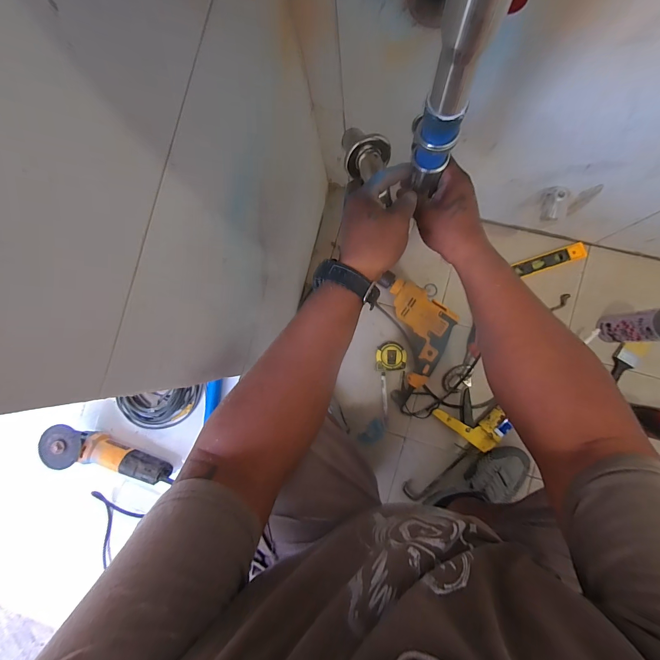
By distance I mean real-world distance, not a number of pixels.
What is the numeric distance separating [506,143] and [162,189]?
1.792 feet

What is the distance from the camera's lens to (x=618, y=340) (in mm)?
714

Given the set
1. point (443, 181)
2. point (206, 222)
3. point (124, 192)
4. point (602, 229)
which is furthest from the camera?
point (602, 229)

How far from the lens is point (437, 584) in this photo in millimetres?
240

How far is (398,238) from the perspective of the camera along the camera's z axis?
333 millimetres

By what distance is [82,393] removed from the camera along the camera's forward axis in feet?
0.76

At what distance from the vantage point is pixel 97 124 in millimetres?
205

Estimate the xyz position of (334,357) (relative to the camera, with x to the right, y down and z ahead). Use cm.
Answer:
(0.5, 2.8, 33.7)

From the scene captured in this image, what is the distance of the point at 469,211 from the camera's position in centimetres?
35.9

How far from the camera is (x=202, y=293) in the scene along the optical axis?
0.36 m

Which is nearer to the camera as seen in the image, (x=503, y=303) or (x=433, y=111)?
(x=433, y=111)

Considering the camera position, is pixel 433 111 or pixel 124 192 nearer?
pixel 124 192

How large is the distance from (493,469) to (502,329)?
0.51 metres

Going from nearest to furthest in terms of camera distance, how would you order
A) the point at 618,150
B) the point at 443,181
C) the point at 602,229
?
the point at 443,181, the point at 618,150, the point at 602,229

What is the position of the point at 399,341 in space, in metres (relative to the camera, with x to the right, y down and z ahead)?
(0.169, 0.029, 0.796)

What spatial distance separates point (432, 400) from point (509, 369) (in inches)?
18.23

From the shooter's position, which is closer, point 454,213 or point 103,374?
point 103,374

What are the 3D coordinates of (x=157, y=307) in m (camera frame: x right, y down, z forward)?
(-0.152, -0.020, 0.289)

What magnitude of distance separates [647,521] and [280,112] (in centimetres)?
56.4

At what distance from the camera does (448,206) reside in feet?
1.19

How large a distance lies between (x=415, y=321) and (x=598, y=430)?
0.49m

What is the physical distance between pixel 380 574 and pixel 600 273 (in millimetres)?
834

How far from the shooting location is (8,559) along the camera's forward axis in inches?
49.90
